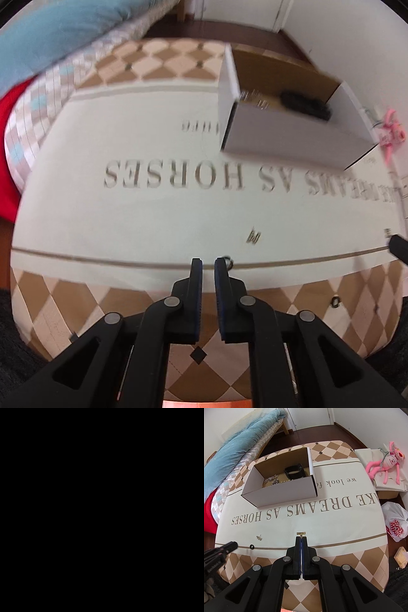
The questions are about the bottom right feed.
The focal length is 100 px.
1. What's the distance to the desk seen at [333, 521] from the camera position? Give it in centimetres.
19.6 centimeters
2. Is it point [319, 542] or the open white cardboard box seen at [279, 496] that's closer to the camera?
point [319, 542]
3. Give me the direct distance from the desk seen at [333, 521] to the open white cardboard box seen at [279, 496]. Give it in centimetres.
13.2 centimeters
